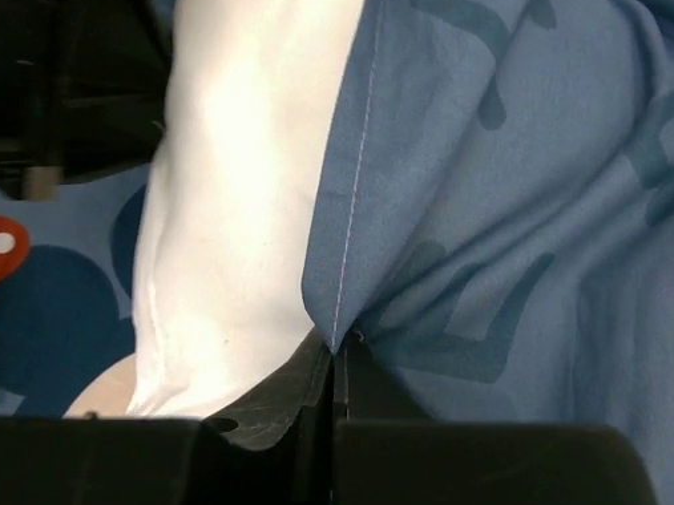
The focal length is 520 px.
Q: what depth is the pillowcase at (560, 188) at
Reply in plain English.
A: It's about 17.4 cm away.
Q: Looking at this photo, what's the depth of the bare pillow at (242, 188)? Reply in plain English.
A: It's 16.9 cm away.
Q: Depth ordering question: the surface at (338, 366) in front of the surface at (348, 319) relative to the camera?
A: yes
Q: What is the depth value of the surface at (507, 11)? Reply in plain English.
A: Maybe 17.3 cm.
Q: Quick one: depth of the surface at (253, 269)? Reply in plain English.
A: About 16.2 cm from the camera.
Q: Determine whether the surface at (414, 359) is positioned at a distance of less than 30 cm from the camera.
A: yes
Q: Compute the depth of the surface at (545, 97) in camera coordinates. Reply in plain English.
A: Somewhere near 17.7 cm.
